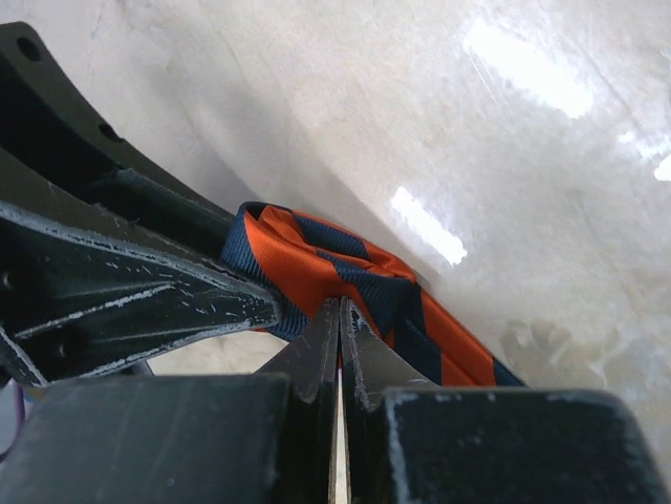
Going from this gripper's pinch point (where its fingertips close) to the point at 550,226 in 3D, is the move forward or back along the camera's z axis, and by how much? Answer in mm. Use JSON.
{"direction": "back", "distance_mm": 22}

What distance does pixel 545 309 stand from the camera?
0.425 feet

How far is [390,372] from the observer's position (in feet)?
0.271

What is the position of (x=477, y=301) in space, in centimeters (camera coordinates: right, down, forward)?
(4.6, 1.5, 14.1)

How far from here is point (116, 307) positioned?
0.131 metres

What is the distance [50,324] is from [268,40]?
0.473 feet

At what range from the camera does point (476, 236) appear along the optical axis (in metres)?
0.140

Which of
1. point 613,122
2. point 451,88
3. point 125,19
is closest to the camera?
point 613,122

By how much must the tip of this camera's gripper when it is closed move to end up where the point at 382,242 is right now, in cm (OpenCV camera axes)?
(1.6, -2.4, 1.1)

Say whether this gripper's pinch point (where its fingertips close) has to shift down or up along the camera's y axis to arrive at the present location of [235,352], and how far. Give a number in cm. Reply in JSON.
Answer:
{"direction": "down", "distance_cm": 3.1}

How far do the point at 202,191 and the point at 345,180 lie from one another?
9.1 cm

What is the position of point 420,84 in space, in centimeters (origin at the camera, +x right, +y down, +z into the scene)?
(2.8, -6.2, 14.7)

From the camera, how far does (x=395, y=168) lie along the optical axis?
15.5 cm

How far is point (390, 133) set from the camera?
0.155m

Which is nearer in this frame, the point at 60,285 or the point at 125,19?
the point at 60,285

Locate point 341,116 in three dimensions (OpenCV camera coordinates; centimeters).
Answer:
(-0.1, -5.8, 16.7)

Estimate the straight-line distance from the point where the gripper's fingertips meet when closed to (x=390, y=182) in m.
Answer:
0.051

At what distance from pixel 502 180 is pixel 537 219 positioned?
0.017m

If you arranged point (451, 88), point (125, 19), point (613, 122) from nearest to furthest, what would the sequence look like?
point (613, 122) < point (451, 88) < point (125, 19)

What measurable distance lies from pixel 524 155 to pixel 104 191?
0.141 meters

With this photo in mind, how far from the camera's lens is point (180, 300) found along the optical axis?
13.5 centimetres

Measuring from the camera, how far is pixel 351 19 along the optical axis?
0.526ft

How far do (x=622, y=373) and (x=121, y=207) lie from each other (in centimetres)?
17.0

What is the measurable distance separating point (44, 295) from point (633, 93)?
0.182 m

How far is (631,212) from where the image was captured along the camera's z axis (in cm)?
11.5

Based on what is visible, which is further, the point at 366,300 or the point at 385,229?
the point at 385,229

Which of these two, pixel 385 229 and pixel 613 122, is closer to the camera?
pixel 613 122
